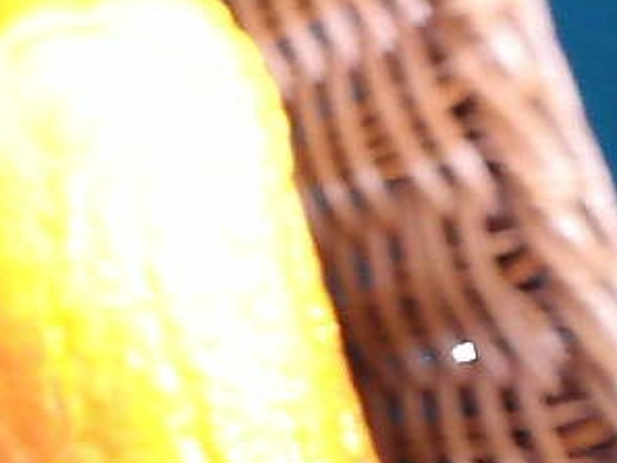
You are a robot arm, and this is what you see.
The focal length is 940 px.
The range from the camera to the brown wicker basket at 499,275 is 12 cm.
In camera coordinates, the point at 210,200 has a depth of 10 cm.
From the camera's viewpoint, the closer of the point at 167,293 and the point at 443,181 is the point at 167,293.
The distance between the camera and the orange-yellow corn at 144,376 comes out to 9 cm.
Measured point to point, the brown wicker basket at 499,275 and the orange-yellow corn at 144,376 are 5 cm apart.
As the crow flies, the point at 210,200 to the point at 539,28 is 5 cm.
The range from the camera to the point at 408,434 is 13 cm.
The distance between the lens and the point at 539,28 is 12 cm.
